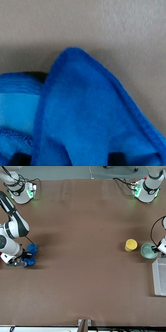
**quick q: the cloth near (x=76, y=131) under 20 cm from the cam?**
Yes

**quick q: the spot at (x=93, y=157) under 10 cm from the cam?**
No

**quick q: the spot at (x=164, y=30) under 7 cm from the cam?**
No

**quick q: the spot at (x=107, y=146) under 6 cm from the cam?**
No

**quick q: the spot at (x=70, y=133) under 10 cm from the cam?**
No

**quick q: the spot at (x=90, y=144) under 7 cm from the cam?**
No

